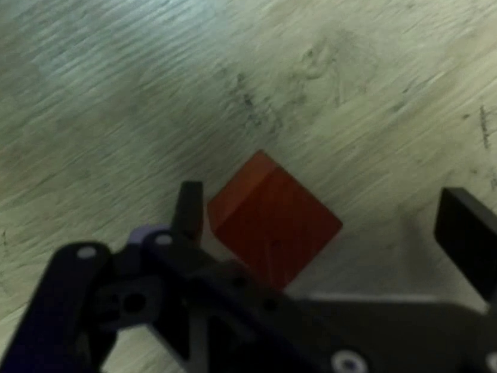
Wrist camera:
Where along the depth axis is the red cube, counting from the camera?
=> 17.1 cm
